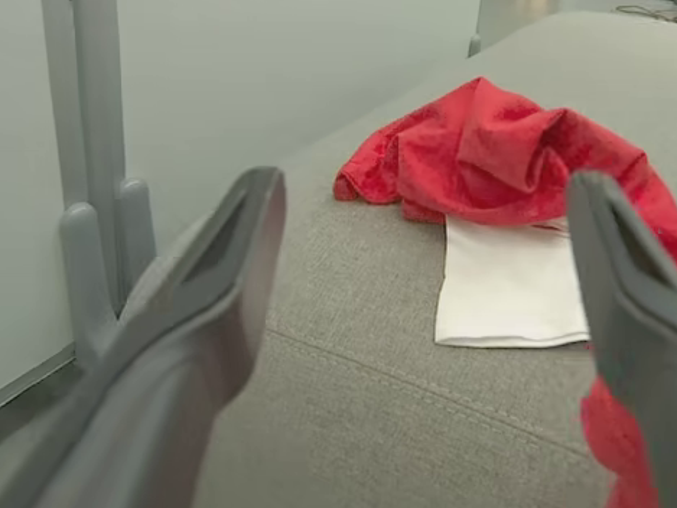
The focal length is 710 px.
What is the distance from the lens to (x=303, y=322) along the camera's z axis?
42.4 cm

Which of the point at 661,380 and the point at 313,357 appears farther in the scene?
the point at 313,357

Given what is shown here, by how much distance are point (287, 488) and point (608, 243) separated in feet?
1.190

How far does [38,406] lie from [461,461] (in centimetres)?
58.6

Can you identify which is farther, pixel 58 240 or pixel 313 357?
pixel 58 240

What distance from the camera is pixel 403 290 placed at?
0.425m

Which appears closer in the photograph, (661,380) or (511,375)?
(661,380)

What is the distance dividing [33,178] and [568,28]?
0.723 metres

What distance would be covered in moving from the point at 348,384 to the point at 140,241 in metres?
0.470

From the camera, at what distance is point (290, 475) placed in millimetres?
417

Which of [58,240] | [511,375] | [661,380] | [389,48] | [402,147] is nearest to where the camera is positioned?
[661,380]

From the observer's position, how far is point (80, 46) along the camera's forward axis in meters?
0.665

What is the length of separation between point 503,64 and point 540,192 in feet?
1.439

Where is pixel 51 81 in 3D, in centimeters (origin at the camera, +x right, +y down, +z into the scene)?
(-26.1, -15.8, 64.7)

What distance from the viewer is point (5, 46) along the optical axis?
596 mm

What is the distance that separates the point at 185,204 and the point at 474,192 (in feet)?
1.698

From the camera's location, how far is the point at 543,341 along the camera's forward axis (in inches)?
15.04

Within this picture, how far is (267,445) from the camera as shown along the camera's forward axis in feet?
1.383

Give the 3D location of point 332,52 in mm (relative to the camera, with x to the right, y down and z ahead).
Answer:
(-9, -298, 1017)

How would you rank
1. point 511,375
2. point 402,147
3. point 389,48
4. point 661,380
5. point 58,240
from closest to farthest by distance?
point 661,380
point 511,375
point 402,147
point 58,240
point 389,48

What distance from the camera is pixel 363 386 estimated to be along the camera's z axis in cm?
39.8

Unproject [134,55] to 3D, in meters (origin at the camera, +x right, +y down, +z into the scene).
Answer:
(-0.208, -0.204, 0.718)

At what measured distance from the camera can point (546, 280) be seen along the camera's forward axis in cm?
41.2
